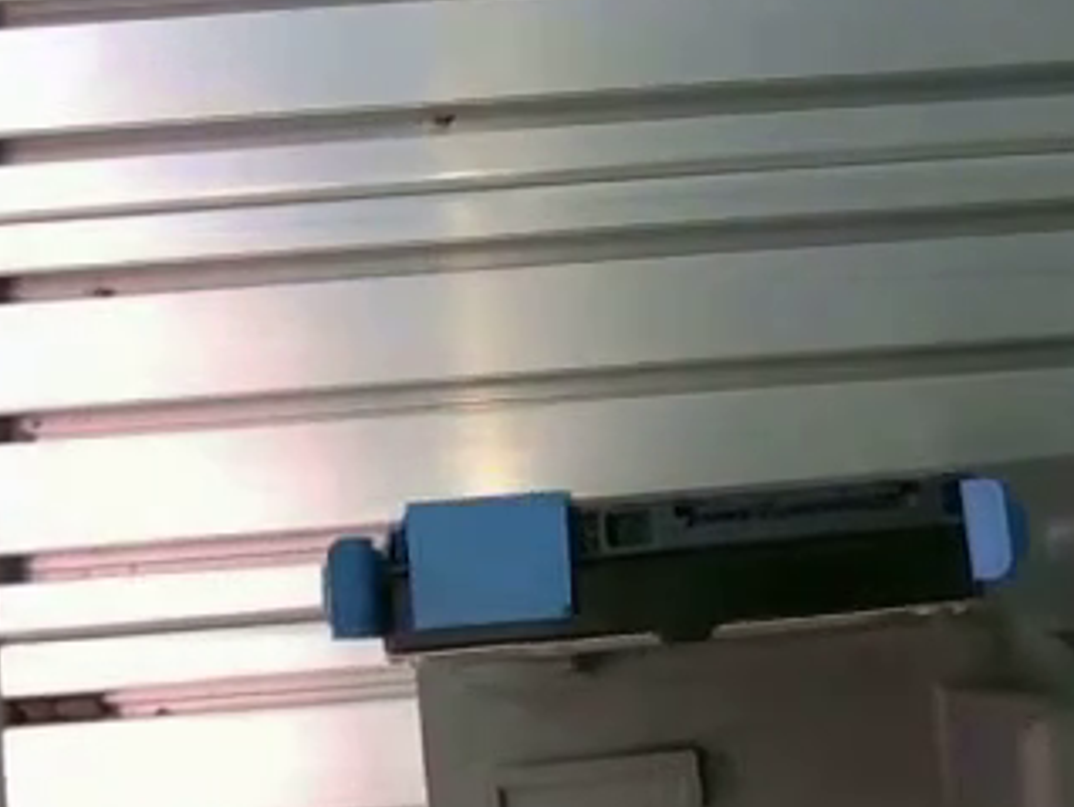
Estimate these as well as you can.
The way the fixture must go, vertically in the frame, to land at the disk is up.
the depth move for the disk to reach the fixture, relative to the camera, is farther
